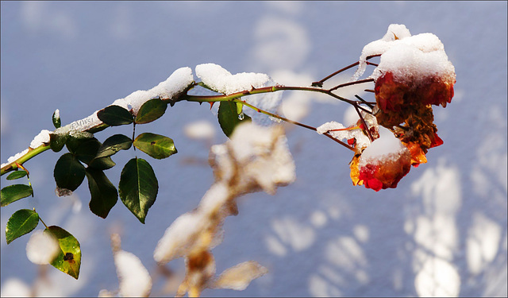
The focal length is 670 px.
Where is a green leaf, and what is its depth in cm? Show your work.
Position in the image: (138, 187)
Edges: (136, 158), (141, 222)
Size in pixels = sqrt((141 - 136)^2 + (222 - 158)^2) = 64 px
True size ≈ 4.1 cm
Depth = focal length * true size / size in pixels = 670 * 4.1 / 64 = 42.9 cm
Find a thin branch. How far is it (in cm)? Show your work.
Position in the image: (292, 121)
Edges: (235, 99), (354, 150)
Size in pixels = sqrt((354 - 235)^2 + (150 - 99)^2) = 129 px
True size ≈ 8.2 cm
Depth = focal length * true size / size in pixels = 670 * 8.2 / 129 = 42.6 cm
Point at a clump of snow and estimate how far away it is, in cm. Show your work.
Position in the image: (407, 56)
Edges: (362, 52), (452, 64)
Size in pixels = sqrt((452 - 362)^2 + (64 - 52)^2) = 91 px
True size ≈ 5.3 cm
Depth = focal length * true size / size in pixels = 670 * 5.3 / 91 = 39.0 cm
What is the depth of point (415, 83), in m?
0.382
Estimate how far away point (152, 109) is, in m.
0.433
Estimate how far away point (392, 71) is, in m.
0.379
